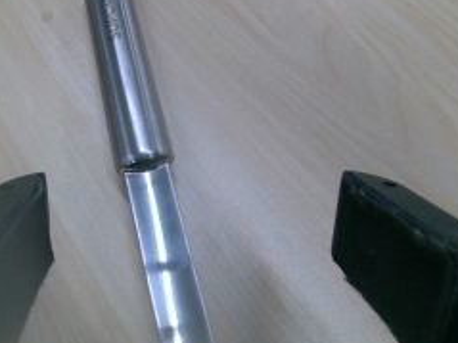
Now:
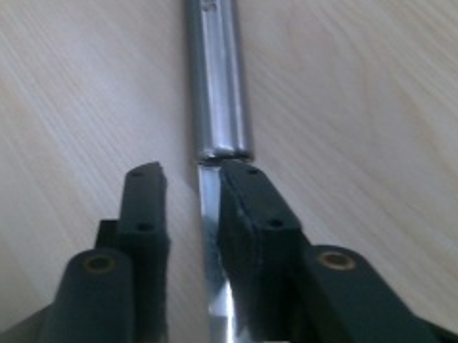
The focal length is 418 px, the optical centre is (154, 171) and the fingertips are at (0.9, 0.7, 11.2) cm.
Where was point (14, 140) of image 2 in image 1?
[75, 143]
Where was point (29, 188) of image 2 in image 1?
[88, 185]
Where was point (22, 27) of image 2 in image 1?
[81, 45]
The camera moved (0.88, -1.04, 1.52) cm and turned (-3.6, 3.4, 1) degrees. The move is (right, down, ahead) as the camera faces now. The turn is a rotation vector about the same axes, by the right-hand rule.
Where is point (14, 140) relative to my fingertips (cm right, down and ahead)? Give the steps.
In image 1: (75, 143)
Lens distortion: small
Corrected for the turn = (75, 143) rotated by (3.6, -3.4, -1) degrees = (48, 118)
Parallax in x = 48 - 14 = 34 px
Pixels from centre = 48 - 154 = -106 px
Depth = (focal length * move right - pixels from centre * move ahead) / parallax = (418 * 0.88 - (-106) * 1.52) / 34 = (367.84 - (-161.12)) / 34 = 528.96 / 34 = 15.6 cm
Right of the camera = (x - centre x) * depth / focal length = (14 - 154) * 15.6 / 418 = -5.2 cm
Down from the camera = (y - centre y) * depth / focal length = (140 - 171) * 15.6 / 418 = -1.2 cm
From the fingertips = (right, down, depth) - fingertips = (-5.2, -1.2, 15.6) - (0.9, 0.7, 11.2) = (-6.1, -1.9, 4.4) cm
Would the fingertips close on that exact spot? no
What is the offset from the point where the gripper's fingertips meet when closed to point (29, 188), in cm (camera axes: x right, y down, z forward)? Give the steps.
In image 1: (88, 185)
Lens distortion: small
Corrected for the turn = (88, 185) rotated by (3.6, -3.4, -1) degrees = (62, 160)
Parallax in x = 62 - 29 = 33 px
Pixels from centre = 62 - 154 = -92 px
Depth = (focal length * move right - pixels from centre * move ahead) / parallax = (418 * 0.88 - (-92) * 1.52) / 33 = (367.84 - (-139.84)) / 33 = 507.68 / 33 = 15.4 cm
Right of the camera = (x - centre x) * depth / focal length = (29 - 154) * 15.4 / 418 = -4.6 cm
Down from the camera = (y - centre y) * depth / focal length = (188 - 171) * 15.4 / 418 = 0.6 cm
From the fingertips = (right, down, depth) - fingertips = (-4.6, 0.6, 15.4) - (0.9, 0.7, 11.2) = (-5.5, -0.1, 4.2) cm
Would the fingertips close on that exact spot? no
